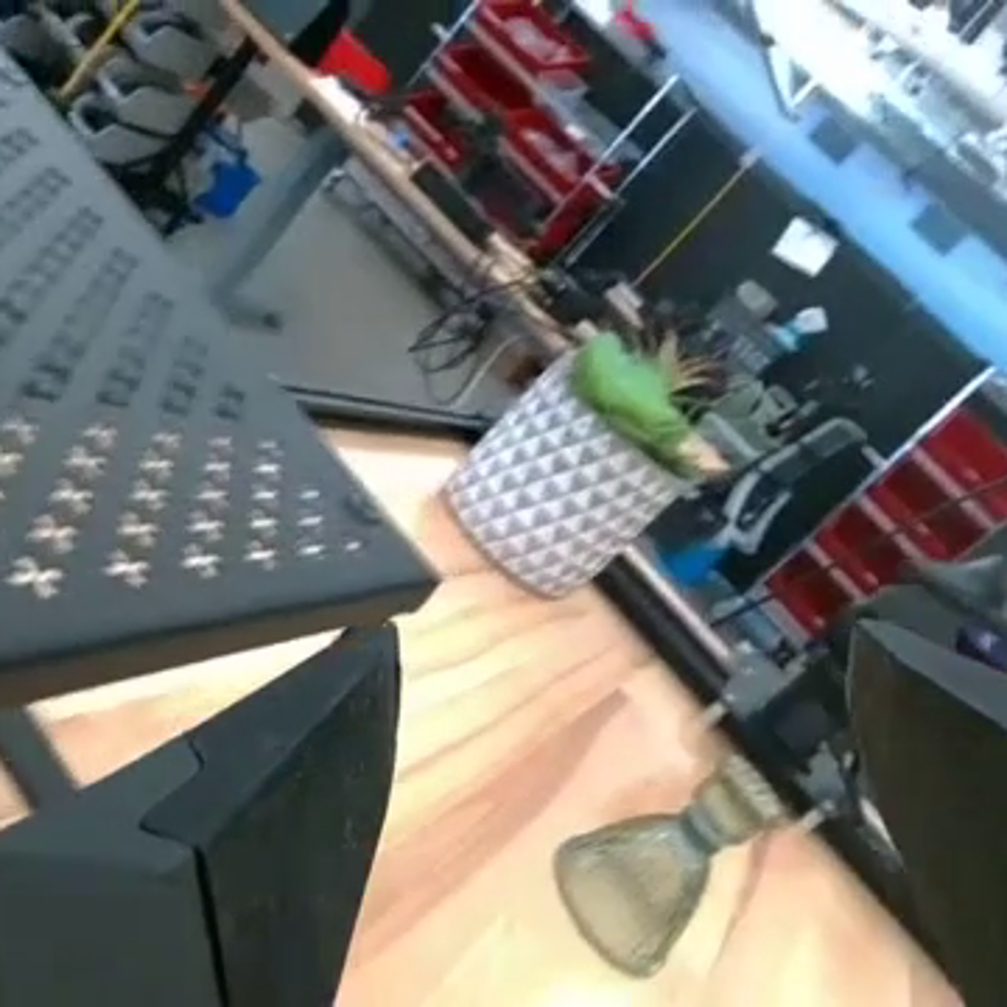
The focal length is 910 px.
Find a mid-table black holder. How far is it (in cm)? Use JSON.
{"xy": [4, 502], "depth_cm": 13.0}
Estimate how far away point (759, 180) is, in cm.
467.2
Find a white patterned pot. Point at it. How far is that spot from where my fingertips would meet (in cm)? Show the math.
Where the fingertips would meet: at (633, 670), depth ≈ 11.0 cm
White patterned pot: at (558, 490), depth ≈ 61.3 cm
Forward = object depth - fingertip depth = 61.3 - 11.0 = 50.3 cm
Right of the fingertips ≈ -0.4 cm
Down from the fingertips ≈ -3.3 cm
Distance = sqrt(forward^2 + right^2 + down^2) = sqrt(50.3^2 + (-0.4)^2 + (-3.3)^2) = 50.4 cm
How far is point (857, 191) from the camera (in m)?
4.543
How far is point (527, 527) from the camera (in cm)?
62.2
